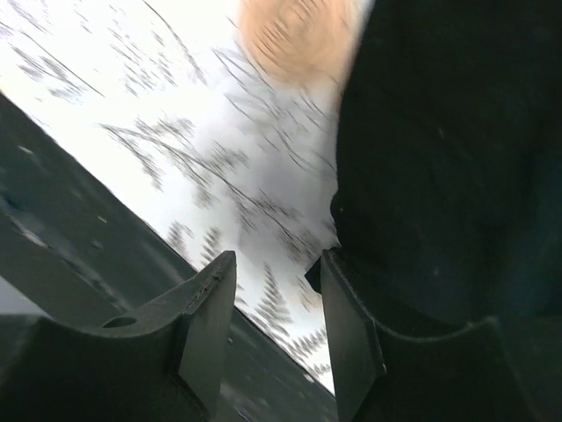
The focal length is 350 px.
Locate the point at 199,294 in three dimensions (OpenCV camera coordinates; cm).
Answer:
(-2.3, 2.2, 9.6)

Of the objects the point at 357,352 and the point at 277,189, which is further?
the point at 277,189

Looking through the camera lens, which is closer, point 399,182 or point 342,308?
point 342,308

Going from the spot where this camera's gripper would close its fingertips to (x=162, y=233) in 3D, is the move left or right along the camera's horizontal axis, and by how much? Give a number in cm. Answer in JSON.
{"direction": "left", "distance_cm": 5.8}

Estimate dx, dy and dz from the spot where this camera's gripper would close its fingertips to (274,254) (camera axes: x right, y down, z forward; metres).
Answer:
(-0.002, -0.001, 0.010)

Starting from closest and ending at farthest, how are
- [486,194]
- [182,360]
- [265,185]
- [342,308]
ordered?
[182,360]
[342,308]
[486,194]
[265,185]

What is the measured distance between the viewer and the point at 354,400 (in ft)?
0.28

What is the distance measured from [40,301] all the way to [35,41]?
0.16 metres

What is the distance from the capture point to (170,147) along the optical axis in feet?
0.48

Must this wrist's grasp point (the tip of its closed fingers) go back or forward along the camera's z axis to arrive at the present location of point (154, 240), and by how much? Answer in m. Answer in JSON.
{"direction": "forward", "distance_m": 0.025}

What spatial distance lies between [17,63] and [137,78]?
59 millimetres

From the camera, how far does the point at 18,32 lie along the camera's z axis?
0.462 ft

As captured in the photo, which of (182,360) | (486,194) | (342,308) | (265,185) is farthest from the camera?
(265,185)

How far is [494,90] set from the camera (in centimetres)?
10.9

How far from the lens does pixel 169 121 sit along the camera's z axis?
142 millimetres

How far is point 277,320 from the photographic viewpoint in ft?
0.58

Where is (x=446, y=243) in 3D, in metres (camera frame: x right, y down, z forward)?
(0.066, 0.012, 0.137)

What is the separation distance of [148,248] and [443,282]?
0.464 ft

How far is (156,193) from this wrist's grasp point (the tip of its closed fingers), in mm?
65

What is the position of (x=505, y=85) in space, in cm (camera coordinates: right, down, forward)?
(7.0, -4.0, 10.7)

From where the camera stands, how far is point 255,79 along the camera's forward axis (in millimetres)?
126

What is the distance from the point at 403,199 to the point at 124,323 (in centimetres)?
10.4

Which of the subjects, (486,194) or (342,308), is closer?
(342,308)

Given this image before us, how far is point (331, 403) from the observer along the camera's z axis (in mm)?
197

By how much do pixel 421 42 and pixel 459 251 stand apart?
80 millimetres

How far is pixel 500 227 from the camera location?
0.418ft

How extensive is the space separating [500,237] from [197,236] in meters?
0.13
